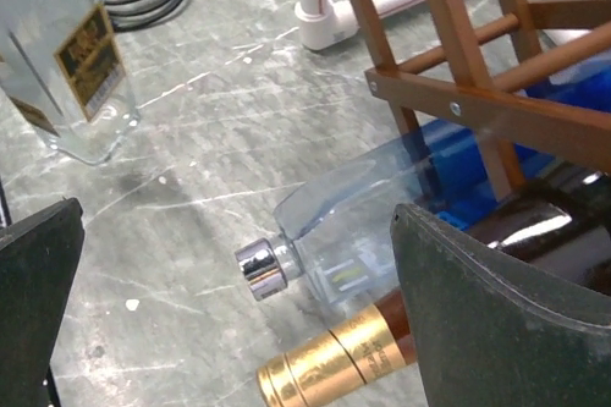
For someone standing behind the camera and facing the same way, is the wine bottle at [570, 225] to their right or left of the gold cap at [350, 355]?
Right

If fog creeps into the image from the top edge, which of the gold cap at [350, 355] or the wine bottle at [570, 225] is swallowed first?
The wine bottle

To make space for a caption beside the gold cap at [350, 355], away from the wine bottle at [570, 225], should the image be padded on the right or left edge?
Left

